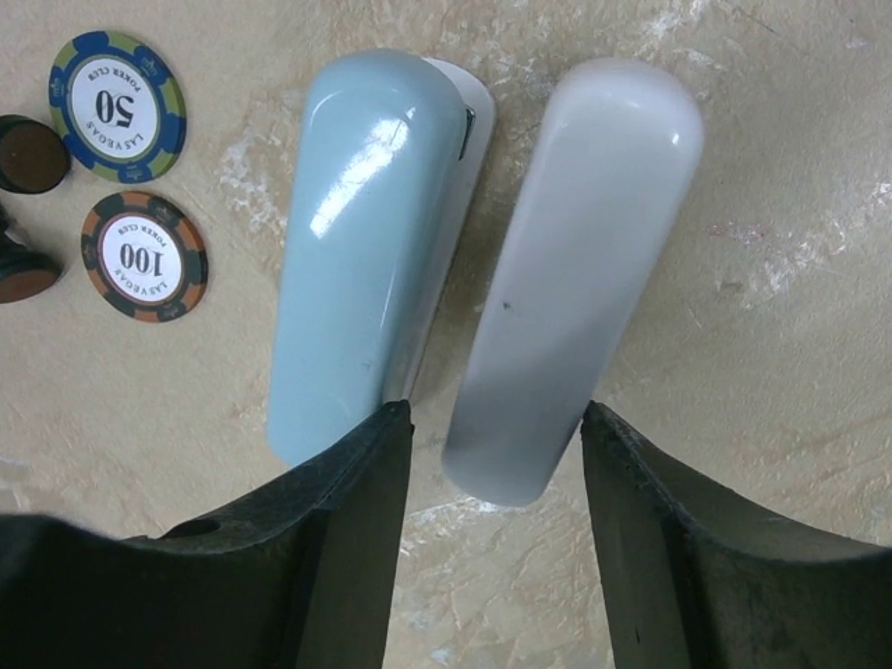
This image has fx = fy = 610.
Let's figure out how wide the stapler at [618, 147] is. Tell me briefly.
Answer:
I'd estimate 1.1 inches.
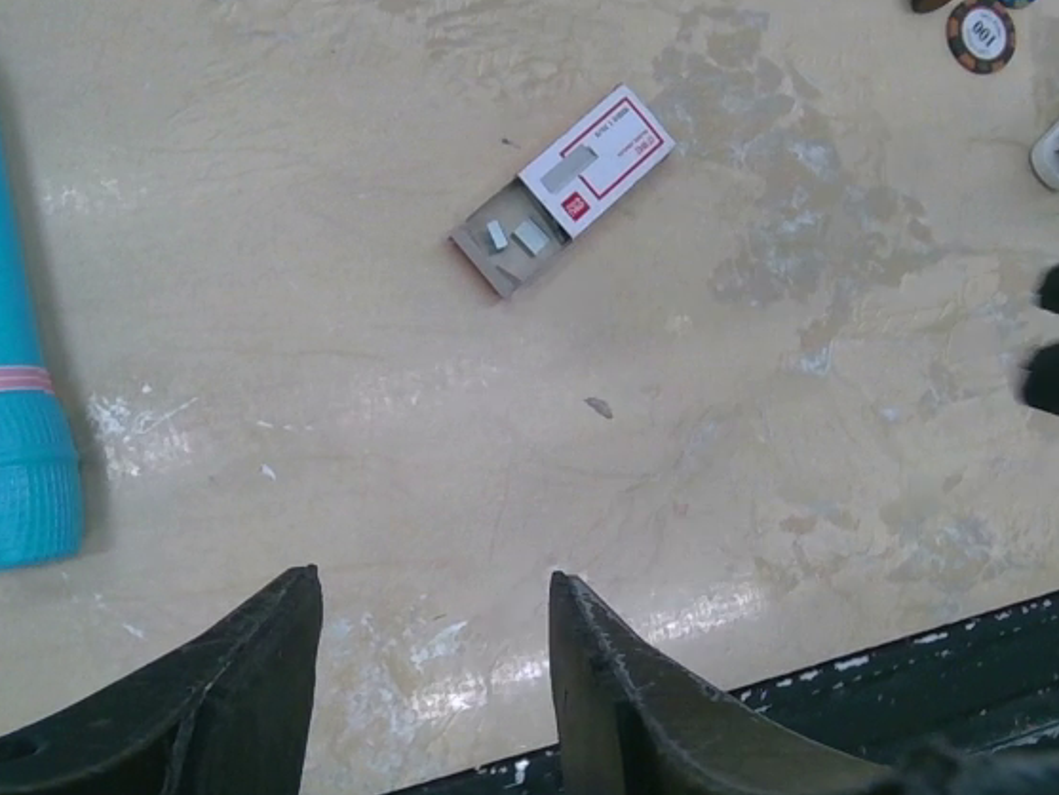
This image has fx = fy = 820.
Let's figure out how wide the box is. Tell me briefly.
Answer:
I'd estimate 1.5 inches.
